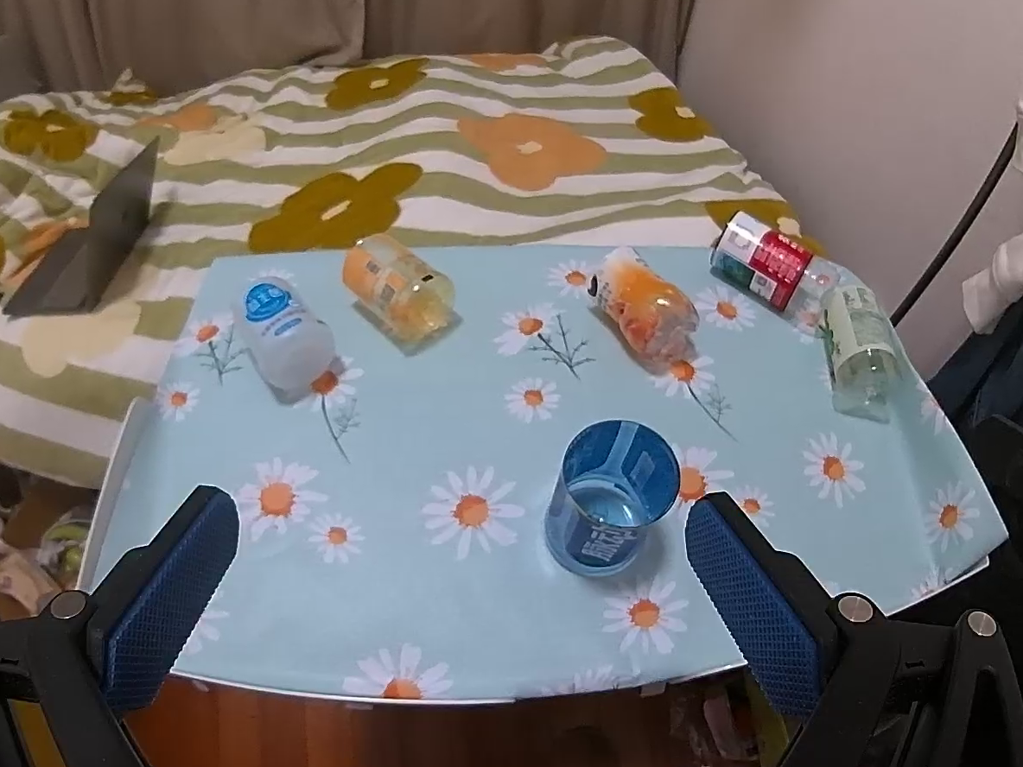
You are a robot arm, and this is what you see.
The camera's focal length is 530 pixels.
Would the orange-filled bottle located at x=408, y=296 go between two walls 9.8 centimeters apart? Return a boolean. true
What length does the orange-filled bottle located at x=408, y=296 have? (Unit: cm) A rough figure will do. approx. 10 centimeters
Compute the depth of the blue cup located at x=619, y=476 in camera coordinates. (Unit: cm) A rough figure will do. approx. 32 centimeters
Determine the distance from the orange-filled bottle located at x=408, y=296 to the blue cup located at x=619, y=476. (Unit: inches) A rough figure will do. approx. 8 inches
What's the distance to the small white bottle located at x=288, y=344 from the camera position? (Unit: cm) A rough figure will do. approx. 37 centimeters
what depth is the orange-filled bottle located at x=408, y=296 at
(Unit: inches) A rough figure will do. approx. 16 inches
